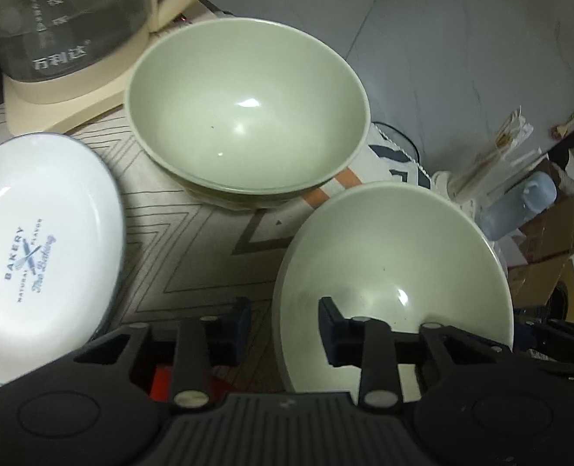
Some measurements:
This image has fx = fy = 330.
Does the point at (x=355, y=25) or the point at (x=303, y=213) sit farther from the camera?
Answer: point at (x=355, y=25)
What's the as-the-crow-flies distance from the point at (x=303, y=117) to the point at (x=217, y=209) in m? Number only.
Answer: 0.100
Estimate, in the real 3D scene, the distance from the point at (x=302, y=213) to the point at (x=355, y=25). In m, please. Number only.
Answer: 0.781
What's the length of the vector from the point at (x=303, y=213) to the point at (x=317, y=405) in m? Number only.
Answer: 0.185
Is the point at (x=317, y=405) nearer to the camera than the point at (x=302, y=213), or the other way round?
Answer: point at (x=317, y=405)
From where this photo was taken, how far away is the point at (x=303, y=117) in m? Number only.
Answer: 0.245
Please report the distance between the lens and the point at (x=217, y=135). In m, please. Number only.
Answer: 0.247
